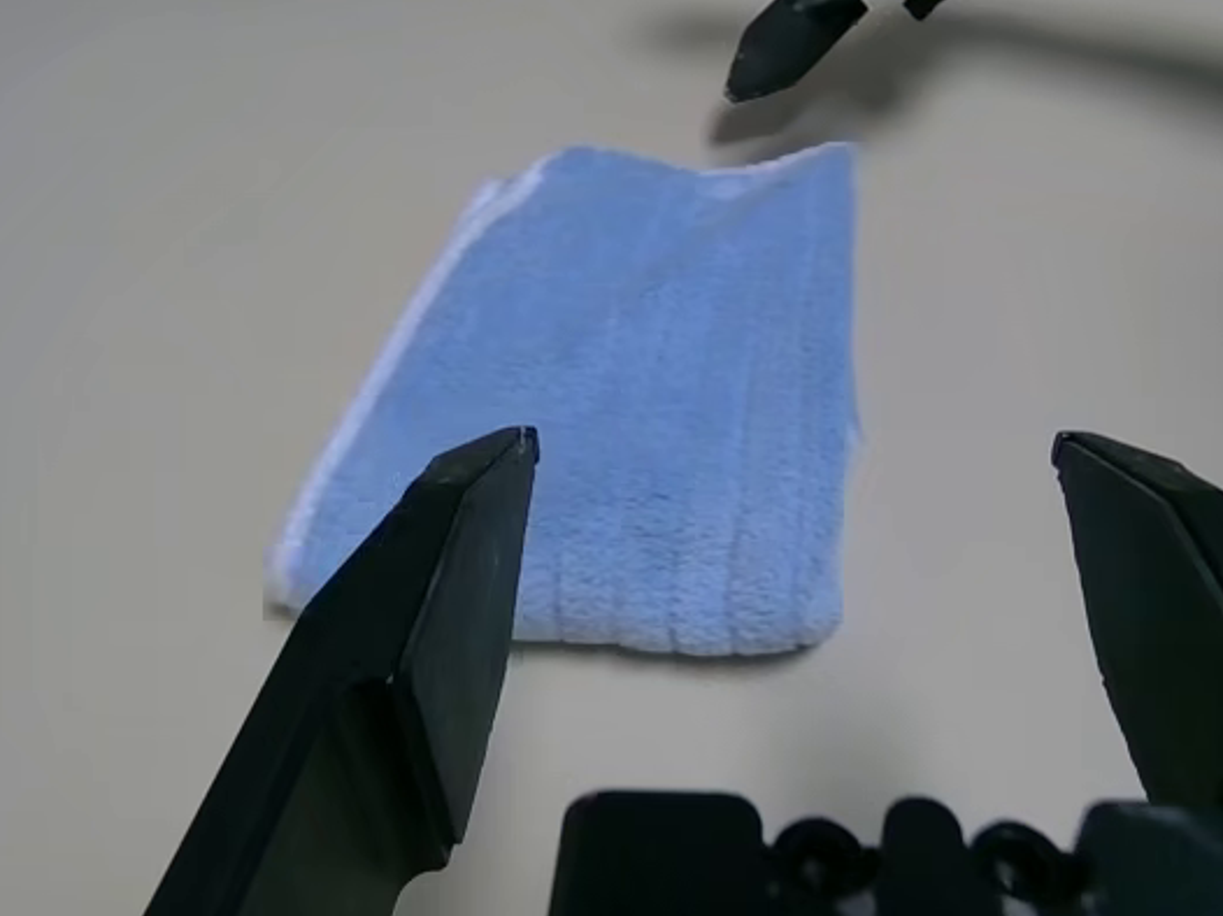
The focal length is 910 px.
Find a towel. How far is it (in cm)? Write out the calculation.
Location: (649, 312)
Edges: (372, 369), (854, 406)
Size in the image = √((854 − 372)² + (406 − 369)²) = 483 px
Physical size ≈ 12.8 cm
Depth = focal length × physical size / size in the image = 910 × 12.8 / 483 = 24.1 cm
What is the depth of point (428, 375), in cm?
24.0
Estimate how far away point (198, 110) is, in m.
0.368
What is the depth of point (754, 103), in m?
0.366
